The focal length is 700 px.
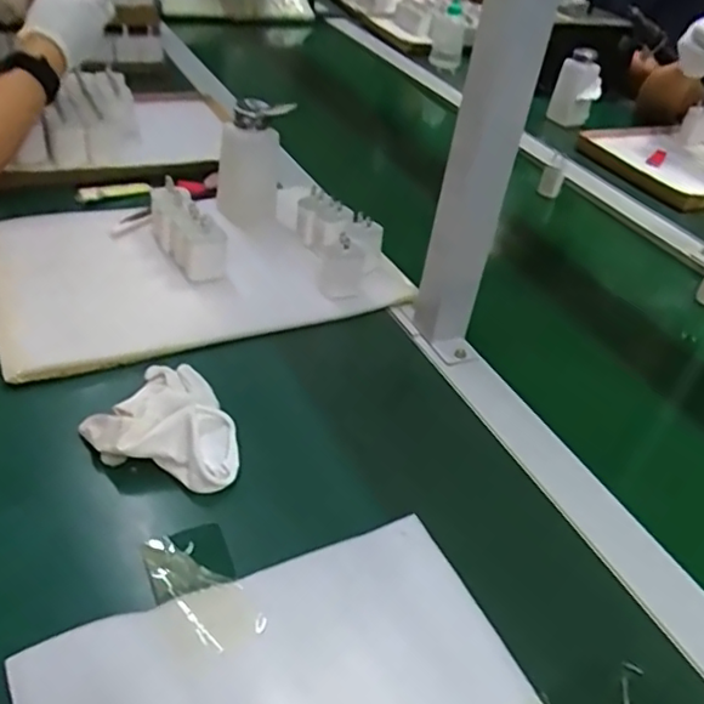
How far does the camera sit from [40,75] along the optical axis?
81.3 centimetres

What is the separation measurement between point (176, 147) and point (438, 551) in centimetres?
75.3

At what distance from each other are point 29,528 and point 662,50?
56.80 inches

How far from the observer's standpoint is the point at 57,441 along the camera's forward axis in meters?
0.54

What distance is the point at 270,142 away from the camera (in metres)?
0.78

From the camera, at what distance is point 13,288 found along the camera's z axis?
0.66m

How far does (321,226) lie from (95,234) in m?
0.24

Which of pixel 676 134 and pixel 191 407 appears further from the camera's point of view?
pixel 676 134

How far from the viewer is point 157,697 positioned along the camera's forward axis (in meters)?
0.41

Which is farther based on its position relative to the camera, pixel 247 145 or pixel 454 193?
pixel 247 145

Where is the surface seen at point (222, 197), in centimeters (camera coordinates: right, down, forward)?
(-14.9, -17.8, 80.5)

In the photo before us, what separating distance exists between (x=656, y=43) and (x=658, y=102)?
17.6cm

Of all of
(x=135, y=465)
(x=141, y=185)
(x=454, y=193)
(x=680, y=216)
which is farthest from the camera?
(x=680, y=216)

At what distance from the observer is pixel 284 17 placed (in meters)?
1.64

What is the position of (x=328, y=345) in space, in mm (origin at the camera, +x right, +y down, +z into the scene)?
(-24, -7, 707)

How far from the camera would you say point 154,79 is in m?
1.07

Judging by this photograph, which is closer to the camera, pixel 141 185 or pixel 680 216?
pixel 141 185

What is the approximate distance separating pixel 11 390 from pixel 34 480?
0.288 feet

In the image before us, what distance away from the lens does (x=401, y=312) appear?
72.0 cm

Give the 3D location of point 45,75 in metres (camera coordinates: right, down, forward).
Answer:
(-0.358, -0.322, 0.817)

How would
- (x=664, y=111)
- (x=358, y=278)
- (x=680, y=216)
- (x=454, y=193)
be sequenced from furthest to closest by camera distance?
(x=664, y=111), (x=680, y=216), (x=358, y=278), (x=454, y=193)

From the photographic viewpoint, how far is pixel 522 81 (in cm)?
54.6

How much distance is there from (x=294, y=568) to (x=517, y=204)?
0.77 m
